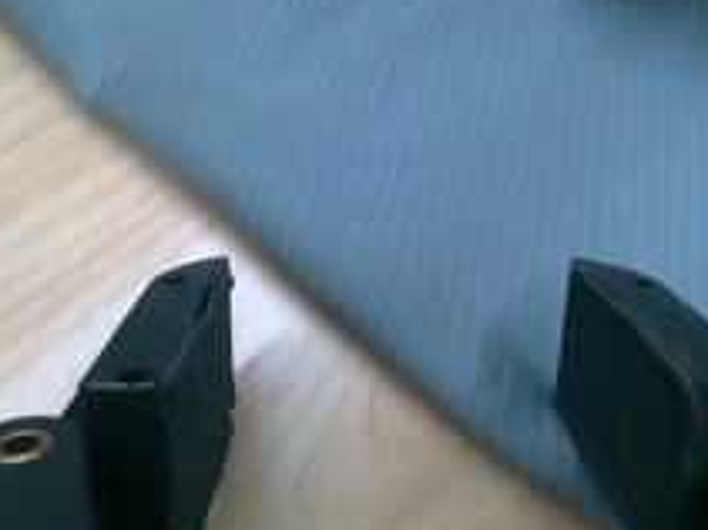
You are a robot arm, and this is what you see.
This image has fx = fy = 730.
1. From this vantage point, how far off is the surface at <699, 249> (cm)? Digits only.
10.8
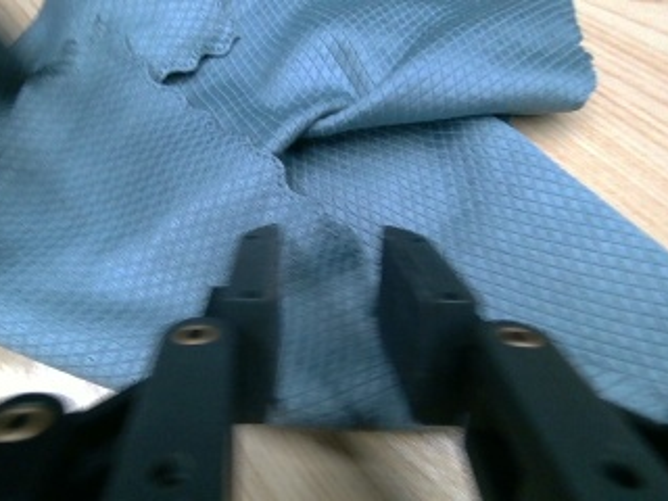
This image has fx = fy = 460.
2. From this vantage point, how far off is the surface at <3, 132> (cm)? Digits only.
11.8
